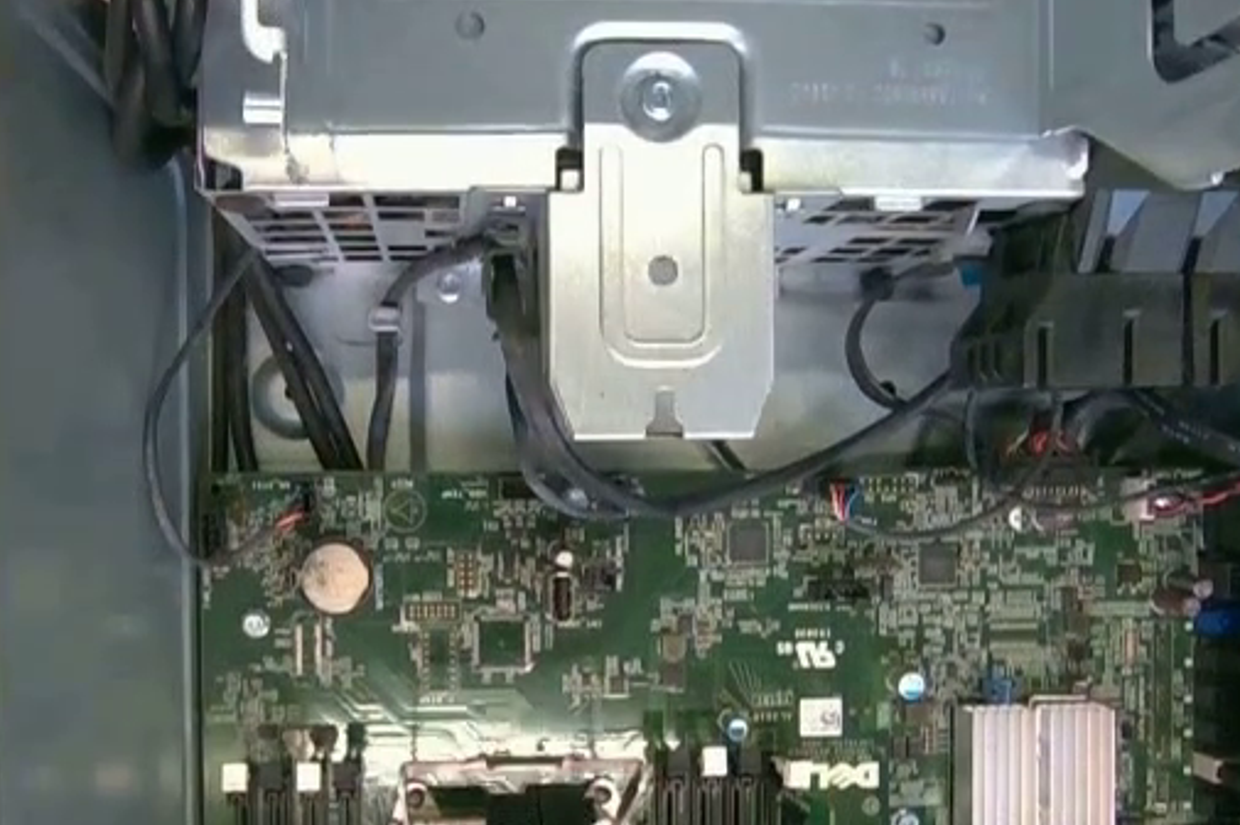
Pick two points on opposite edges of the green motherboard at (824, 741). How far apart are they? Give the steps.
Actual size: about 30.0 cm
Edges: (205, 726), (1189, 750)
Size in the image = sqrt((1189 - 205)^2 + (750 - 726)^2) = 984 px
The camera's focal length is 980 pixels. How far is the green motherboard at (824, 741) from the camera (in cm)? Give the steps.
Distance = focal length * actual size / size in the image = 980 * 30.0 / 984 = 29.9 cm
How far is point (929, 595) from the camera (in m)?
0.293
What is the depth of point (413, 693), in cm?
28.8
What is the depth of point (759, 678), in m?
0.292
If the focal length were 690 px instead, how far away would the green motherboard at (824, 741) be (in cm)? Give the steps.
Distance = focal length * actual size / size in the image = 690 * 30.0 / 984 = 21.0 cm
